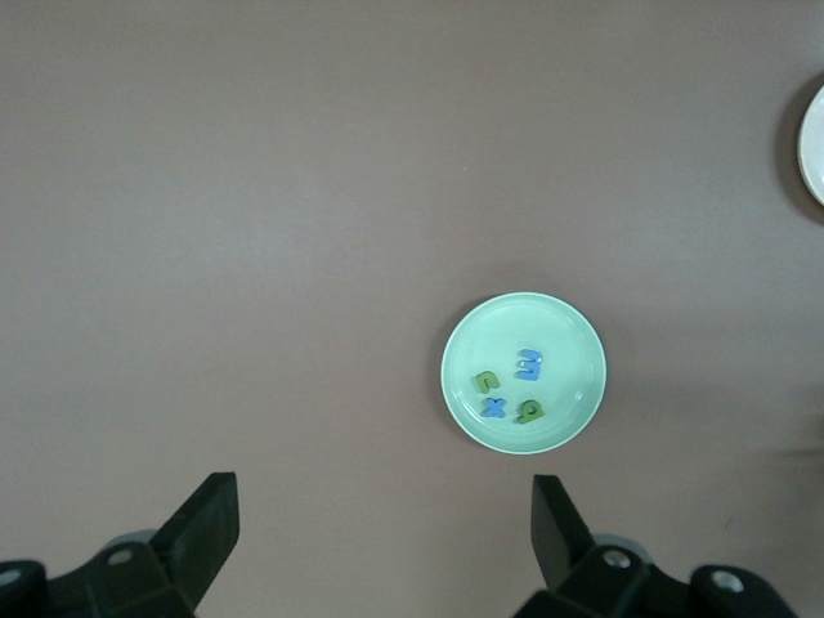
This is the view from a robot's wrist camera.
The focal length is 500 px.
> Depth of the green plate @ (567, 330) from the viewer in meters?
0.618 metres.
> Can I get the width of the green plate @ (567, 330) in meters?
0.200 metres.
